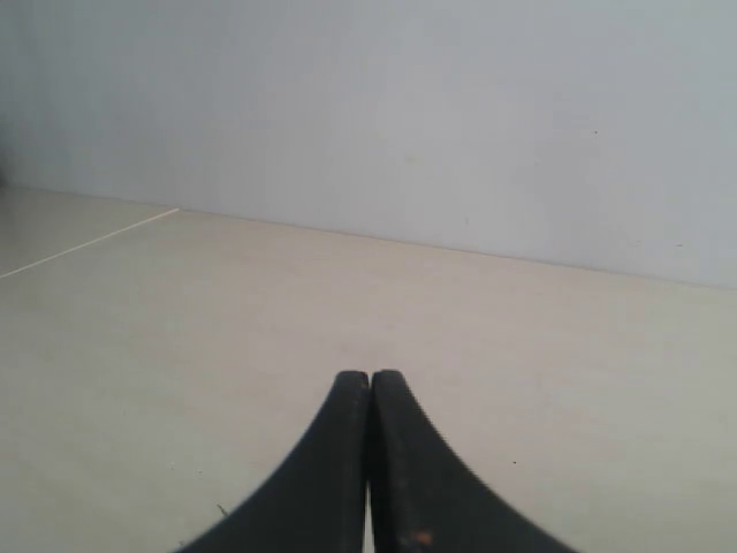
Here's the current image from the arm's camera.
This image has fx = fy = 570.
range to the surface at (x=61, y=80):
114.0 centimeters.
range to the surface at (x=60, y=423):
51.6 centimeters.
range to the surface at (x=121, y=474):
44.9 centimeters.
